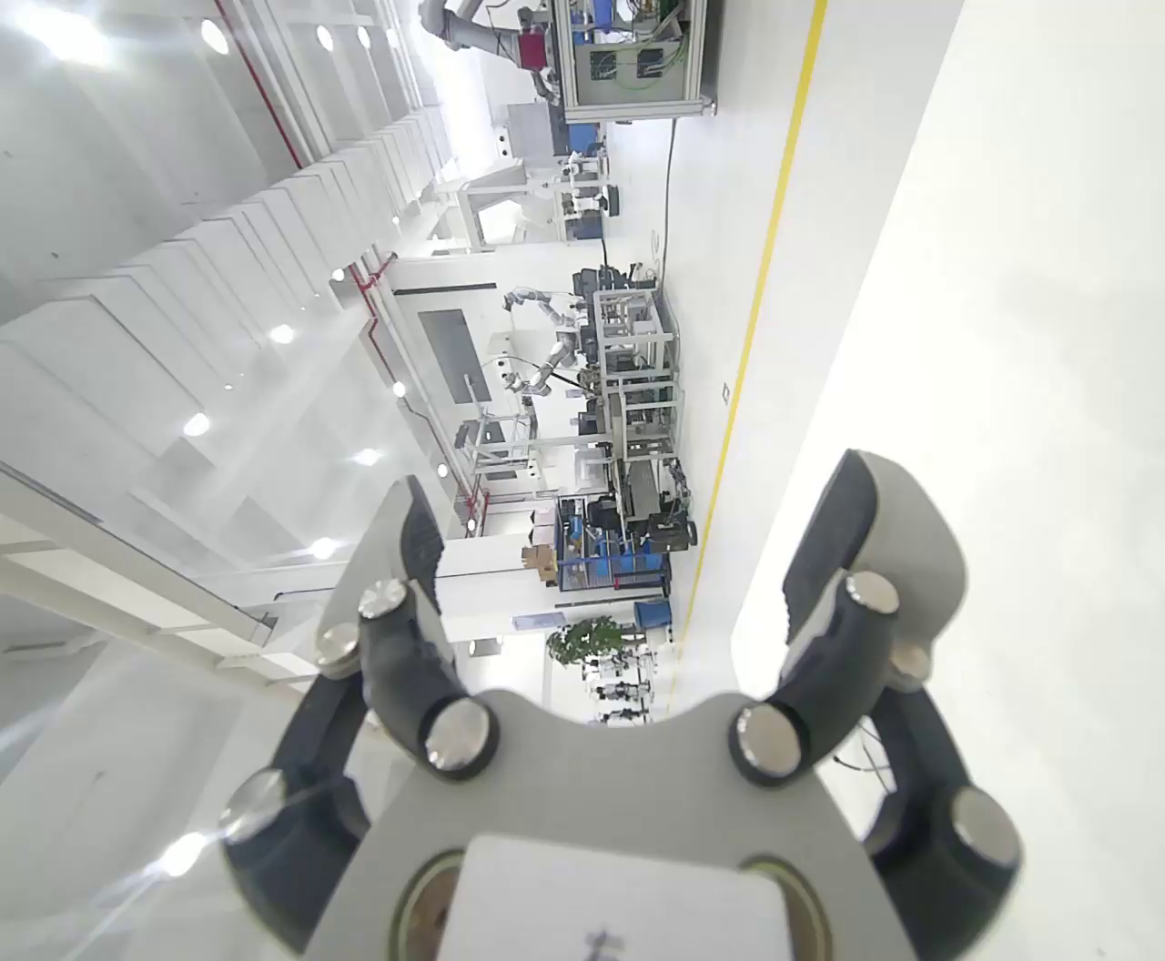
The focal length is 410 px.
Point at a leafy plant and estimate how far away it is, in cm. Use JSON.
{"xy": [596, 635], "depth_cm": 585.3}
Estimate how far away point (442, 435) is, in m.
6.675
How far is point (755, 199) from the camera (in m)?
2.065
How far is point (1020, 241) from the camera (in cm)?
20.2
